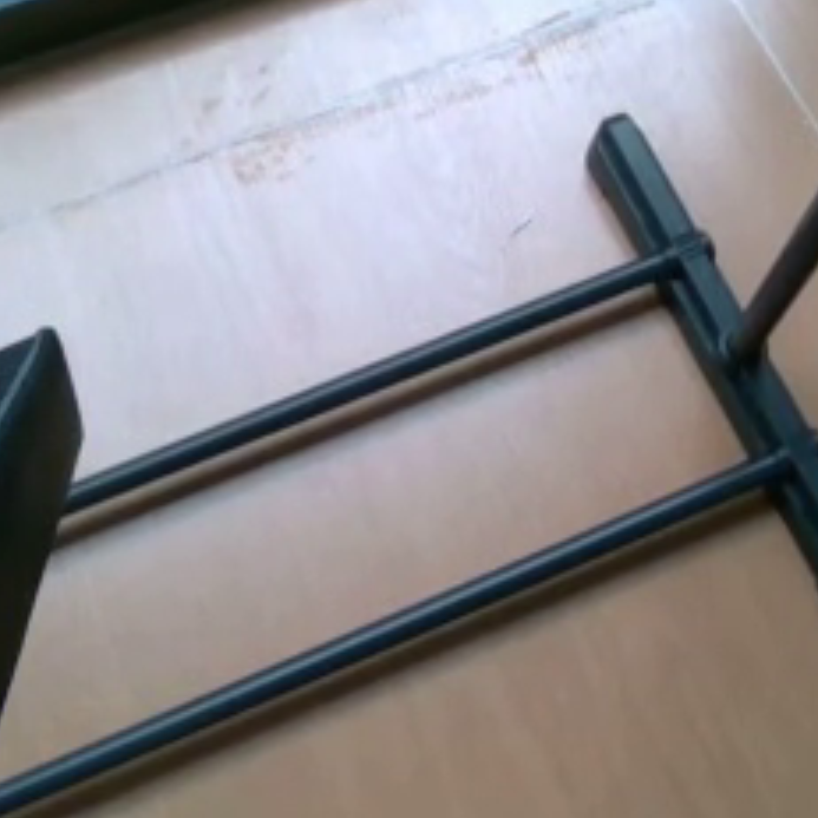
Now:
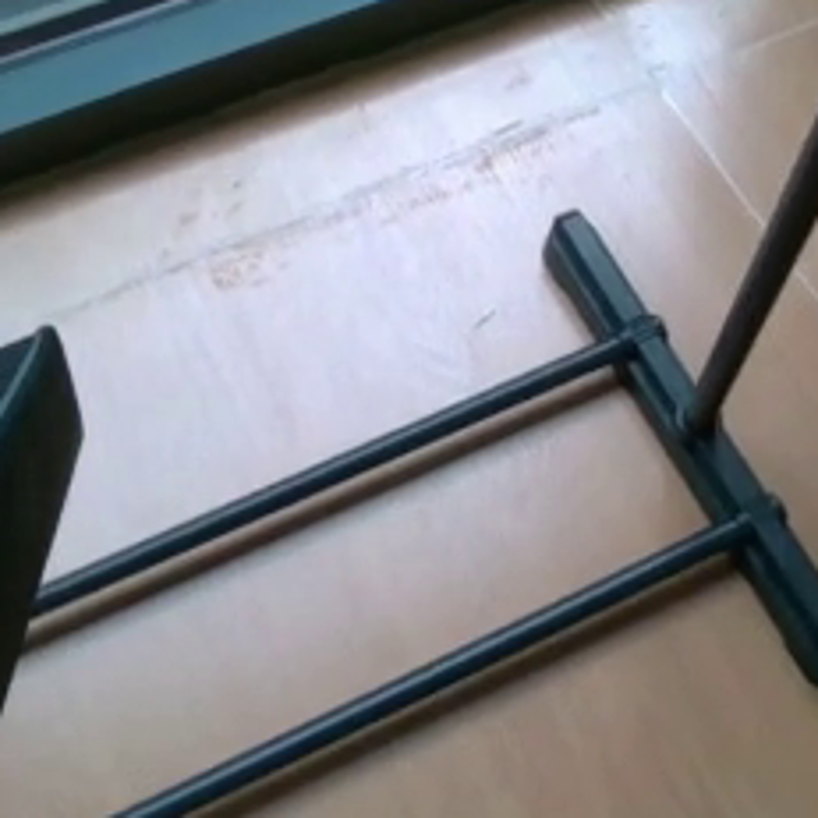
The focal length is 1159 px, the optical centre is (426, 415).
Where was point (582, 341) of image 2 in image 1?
[624, 256]
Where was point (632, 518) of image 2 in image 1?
[666, 446]
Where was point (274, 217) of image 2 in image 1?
[302, 107]
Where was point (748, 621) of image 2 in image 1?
[781, 560]
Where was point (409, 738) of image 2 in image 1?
[424, 664]
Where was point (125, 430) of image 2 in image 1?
[139, 331]
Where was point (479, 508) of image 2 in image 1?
[507, 428]
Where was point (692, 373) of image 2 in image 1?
[739, 298]
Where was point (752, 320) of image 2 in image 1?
[813, 251]
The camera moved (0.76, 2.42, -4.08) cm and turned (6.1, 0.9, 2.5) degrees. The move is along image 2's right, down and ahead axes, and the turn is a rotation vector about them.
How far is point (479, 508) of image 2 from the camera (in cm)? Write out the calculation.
Same point in image 1: (507, 428)
Lens distortion: small
Corrected for the turn = (507, 428) rotated by (-6.1, -0.9, -2.5) degrees = (492, 549)
Disparity in y = 549 - 508 = 41 px
Pixels from centre = 549 - 415 = 134 px
Depth = (focal length * move down - pixels from centre * move ahead) / disparity = (1159 * 2.42 - 134 * (-4.08)) / 41 = (2804.78 - (-546.72)) / 41 = 3351.5 / 41 = 81.7 cm
